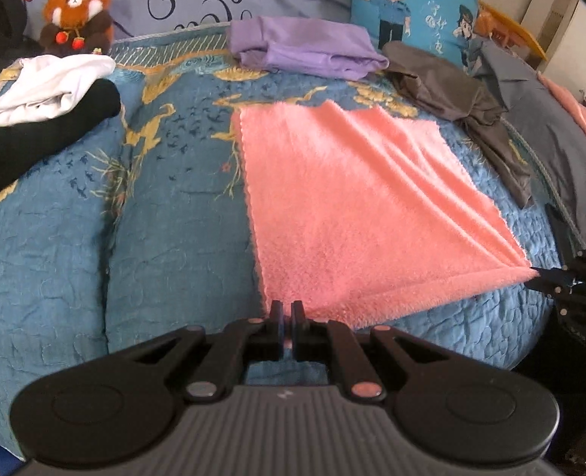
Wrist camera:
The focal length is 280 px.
Of the pair the point at (203, 232) and the point at (414, 300), the one farther out is the point at (203, 232).
The camera sees the point at (203, 219) at a depth of 9.6 inches.
In this image, the depth of the point at (462, 360) is roughly 2.5 inches.
From the look of it, the point at (134, 212) is 10.1 inches from the camera.
In camera coordinates, the point at (458, 282) has a depth of 7.9 inches.
The estimated depth of the point at (191, 128) from the camera is 11.9 inches.
